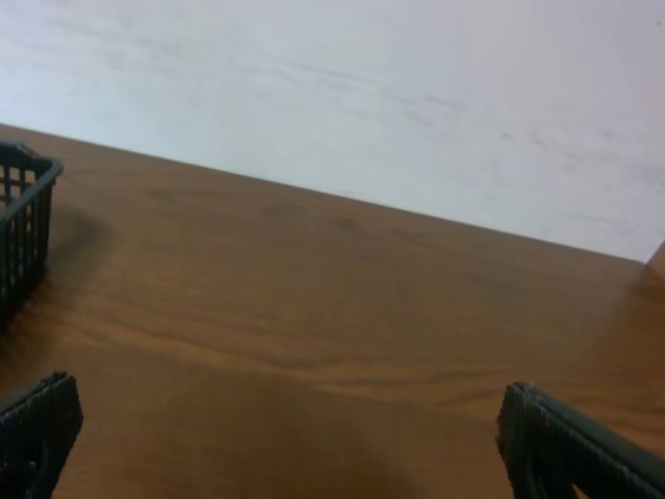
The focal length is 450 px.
Prompt: From pixel 197,93, how far is pixel 462,63? (in centimeters)
Response: About 31.9 cm

Prompt: From this vantage point, how far off is pixel 462,63? (in centimeters)
Response: About 54.6 cm

Prompt: Could you estimate how far pixel 280,309 is from the camera? (in centimeters)
Response: About 38.7 cm

